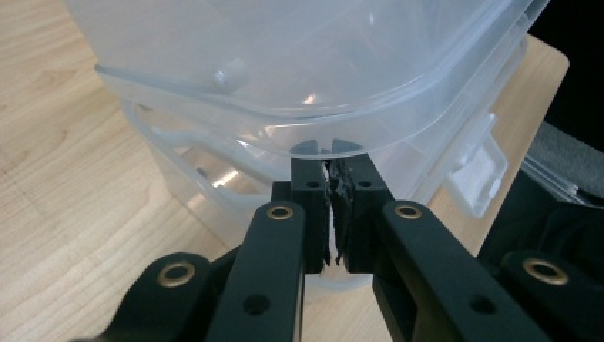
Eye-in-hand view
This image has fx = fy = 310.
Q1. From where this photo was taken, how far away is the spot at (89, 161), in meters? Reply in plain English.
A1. The z-distance from the camera to the spot at (89, 161) is 0.266 meters.

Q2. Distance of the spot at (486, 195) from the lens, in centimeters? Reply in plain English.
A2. The spot at (486, 195) sits 23.1 centimeters from the camera.

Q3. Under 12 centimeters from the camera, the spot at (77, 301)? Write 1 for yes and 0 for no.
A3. 0

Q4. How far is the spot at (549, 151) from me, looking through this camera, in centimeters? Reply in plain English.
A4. The range from the camera to the spot at (549, 151) is 124.1 centimeters.

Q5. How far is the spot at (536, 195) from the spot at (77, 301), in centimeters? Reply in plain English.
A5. The distance separating the spot at (536, 195) and the spot at (77, 301) is roughly 54.5 centimeters.

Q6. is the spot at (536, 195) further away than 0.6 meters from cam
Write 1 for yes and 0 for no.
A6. 0

